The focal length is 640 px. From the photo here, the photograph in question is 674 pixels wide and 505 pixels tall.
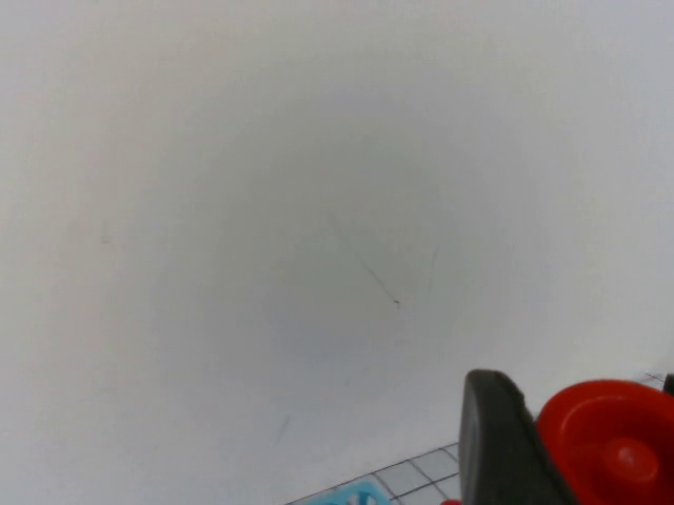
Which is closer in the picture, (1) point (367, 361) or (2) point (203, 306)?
(2) point (203, 306)

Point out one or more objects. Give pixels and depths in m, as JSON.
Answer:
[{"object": "white wall", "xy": [315, 210], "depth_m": 0.478}, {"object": "red cap", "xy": [617, 448], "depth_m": 0.110}]

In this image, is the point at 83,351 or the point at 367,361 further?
the point at 367,361

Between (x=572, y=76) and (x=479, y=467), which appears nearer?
(x=479, y=467)

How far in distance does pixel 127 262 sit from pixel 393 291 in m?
0.220

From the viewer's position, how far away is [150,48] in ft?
1.241

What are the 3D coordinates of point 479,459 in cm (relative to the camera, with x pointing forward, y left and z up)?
(8.4, -1.8, -2.6)

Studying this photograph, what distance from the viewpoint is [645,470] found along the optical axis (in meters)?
0.107

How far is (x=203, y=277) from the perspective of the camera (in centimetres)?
46.0

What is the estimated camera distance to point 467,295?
58.7cm

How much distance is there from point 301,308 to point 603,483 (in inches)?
16.06

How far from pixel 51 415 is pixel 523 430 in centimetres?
42.6

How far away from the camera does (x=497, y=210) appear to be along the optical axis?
1.856 feet

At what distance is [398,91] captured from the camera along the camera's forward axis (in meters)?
0.470

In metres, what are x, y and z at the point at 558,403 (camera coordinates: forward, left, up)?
(0.117, -0.040, -0.026)

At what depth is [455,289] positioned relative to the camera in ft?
1.895

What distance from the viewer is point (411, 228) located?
527 millimetres

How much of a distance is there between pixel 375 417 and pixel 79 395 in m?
0.259
